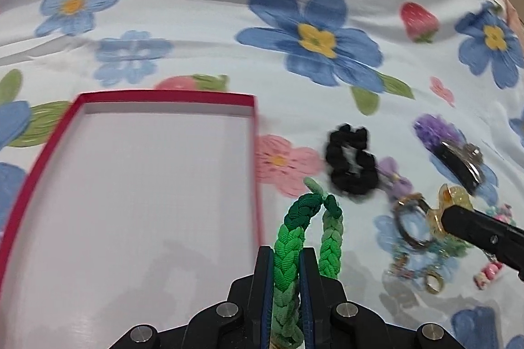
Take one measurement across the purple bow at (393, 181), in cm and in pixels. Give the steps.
Physical span ~ 4.6 cm
Opposite edges: (379, 160), (404, 196)
Span in pixels = sqrt((404 - 379)**2 + (196 - 160)**2) = 44 px
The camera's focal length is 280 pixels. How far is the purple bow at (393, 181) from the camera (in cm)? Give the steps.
Depth = focal length * physical span / span in pixels = 280 * 4.6 / 44 = 29.3 cm
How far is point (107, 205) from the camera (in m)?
0.205
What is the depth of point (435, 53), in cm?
55.2
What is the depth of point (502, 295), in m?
0.230
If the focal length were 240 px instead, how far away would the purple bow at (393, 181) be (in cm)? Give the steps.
Depth = focal length * physical span / span in pixels = 240 * 4.6 / 44 = 25.1 cm
